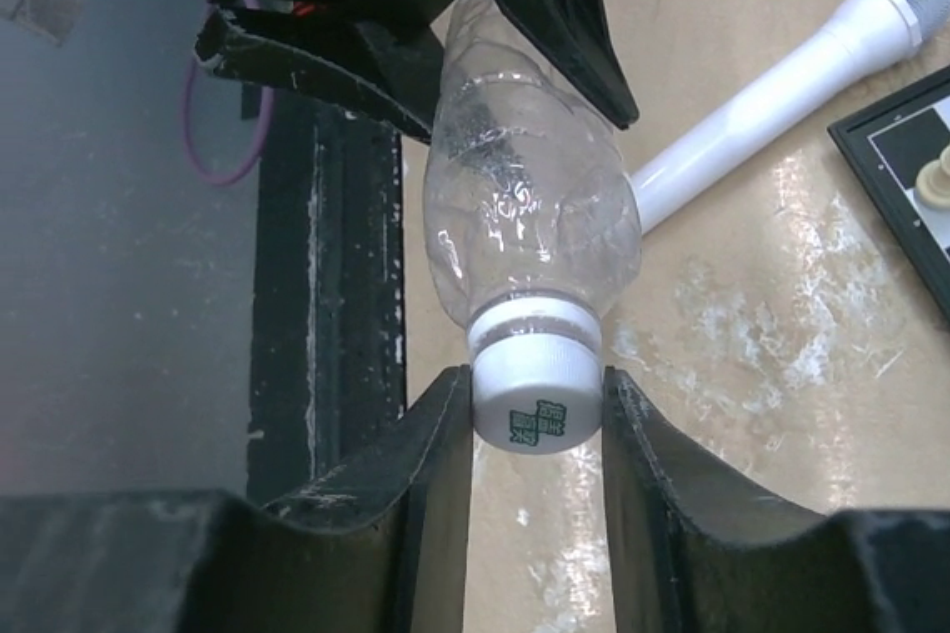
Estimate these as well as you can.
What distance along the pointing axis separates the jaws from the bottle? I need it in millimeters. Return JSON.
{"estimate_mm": 40}

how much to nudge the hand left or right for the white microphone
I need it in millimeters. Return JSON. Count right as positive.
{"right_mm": 181}

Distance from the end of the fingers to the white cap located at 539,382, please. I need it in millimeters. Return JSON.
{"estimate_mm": 17}

